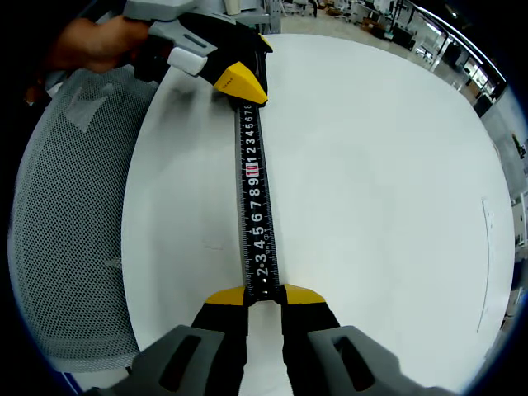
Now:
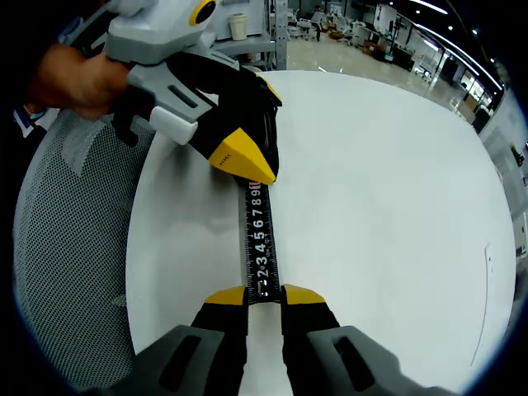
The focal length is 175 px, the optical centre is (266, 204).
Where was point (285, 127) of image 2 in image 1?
[277, 75]
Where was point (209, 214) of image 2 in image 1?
[207, 141]
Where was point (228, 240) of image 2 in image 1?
[224, 160]
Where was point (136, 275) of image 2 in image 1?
[133, 210]
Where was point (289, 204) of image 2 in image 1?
[282, 129]
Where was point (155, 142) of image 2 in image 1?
[157, 96]
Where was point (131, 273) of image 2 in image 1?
[129, 209]
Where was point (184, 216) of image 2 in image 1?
[184, 146]
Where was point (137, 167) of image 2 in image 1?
[139, 121]
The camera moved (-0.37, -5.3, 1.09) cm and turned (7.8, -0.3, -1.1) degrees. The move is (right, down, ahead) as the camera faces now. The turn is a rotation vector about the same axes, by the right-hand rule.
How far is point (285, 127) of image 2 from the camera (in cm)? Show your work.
Match in image 1: (277, 75)
Lens distortion: too large to triangulate
Depth by eye ≈ 20.7 cm
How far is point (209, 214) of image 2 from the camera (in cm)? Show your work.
Match in image 1: (207, 141)
Lens distortion: too large to triangulate
Depth by eye ≈ 16.2 cm
